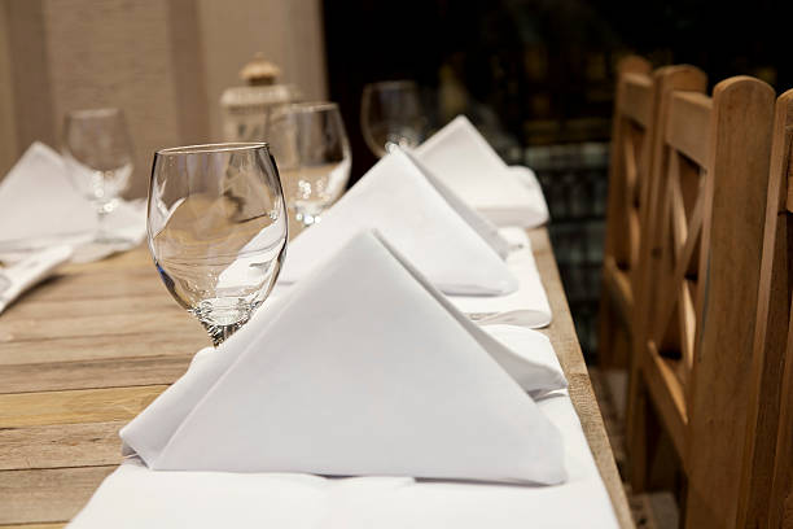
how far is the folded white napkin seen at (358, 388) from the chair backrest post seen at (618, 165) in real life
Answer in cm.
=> About 140 cm.
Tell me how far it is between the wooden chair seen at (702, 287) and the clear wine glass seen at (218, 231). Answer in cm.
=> About 57 cm.
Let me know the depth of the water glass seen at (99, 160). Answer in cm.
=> About 149 cm.
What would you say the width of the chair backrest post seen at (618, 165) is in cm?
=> About 5 cm.
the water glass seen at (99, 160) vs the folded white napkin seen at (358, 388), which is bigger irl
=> The folded white napkin.
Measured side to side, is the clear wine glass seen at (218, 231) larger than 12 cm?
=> No.
